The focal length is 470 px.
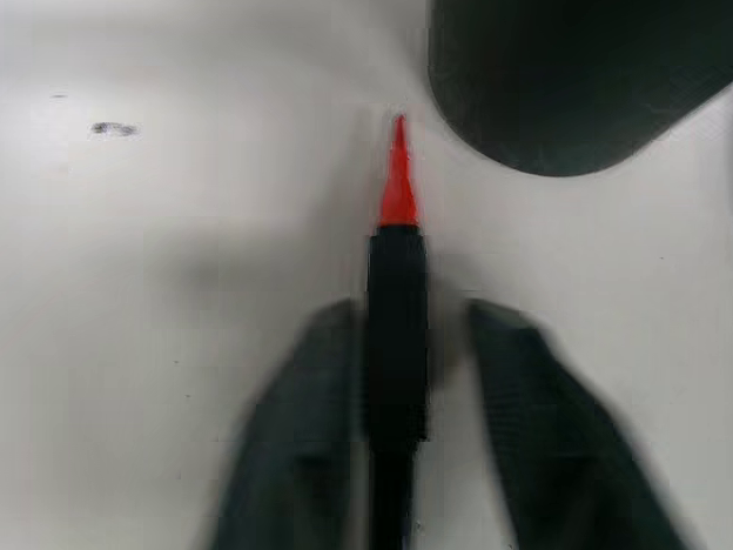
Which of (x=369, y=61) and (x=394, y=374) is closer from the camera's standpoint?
(x=394, y=374)

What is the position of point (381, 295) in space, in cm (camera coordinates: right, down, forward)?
(0.3, 0.4, 9.0)

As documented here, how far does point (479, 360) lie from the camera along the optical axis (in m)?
0.083

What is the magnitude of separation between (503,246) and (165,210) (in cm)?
7.8

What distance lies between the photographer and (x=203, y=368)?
0.321 feet

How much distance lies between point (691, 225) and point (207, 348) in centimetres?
11.3

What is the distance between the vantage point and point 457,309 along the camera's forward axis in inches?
4.07

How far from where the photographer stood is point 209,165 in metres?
0.109

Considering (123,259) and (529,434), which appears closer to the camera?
(529,434)

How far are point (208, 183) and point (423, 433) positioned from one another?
0.072 meters

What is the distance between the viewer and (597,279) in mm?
104

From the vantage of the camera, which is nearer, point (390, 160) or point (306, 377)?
point (306, 377)

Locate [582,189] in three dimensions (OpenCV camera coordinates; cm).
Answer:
(5.1, -2.0, 10.9)

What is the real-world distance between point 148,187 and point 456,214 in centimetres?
7.2

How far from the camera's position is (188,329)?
0.100 m

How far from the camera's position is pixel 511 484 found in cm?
7.1

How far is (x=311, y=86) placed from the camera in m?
0.113

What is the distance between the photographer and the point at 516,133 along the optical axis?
10.0 centimetres

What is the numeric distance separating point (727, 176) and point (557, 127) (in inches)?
2.01

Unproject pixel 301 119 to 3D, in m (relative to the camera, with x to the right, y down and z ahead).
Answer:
(-0.016, -0.037, 0.111)

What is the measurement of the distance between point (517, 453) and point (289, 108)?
0.293 feet
